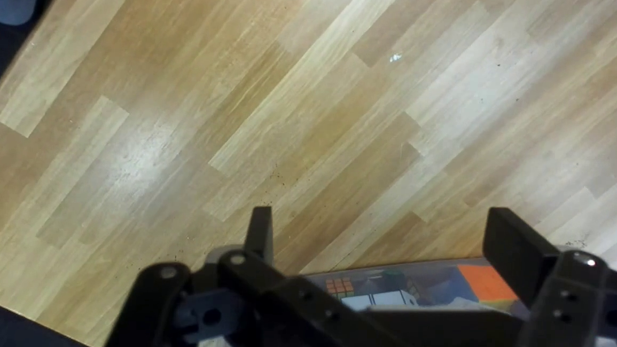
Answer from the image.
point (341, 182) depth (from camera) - 39.6 cm.
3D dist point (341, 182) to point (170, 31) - 20.6 cm.
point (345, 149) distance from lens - 38.3 cm.
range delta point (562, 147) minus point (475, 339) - 32.8 cm.
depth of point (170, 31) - 31.5 cm.
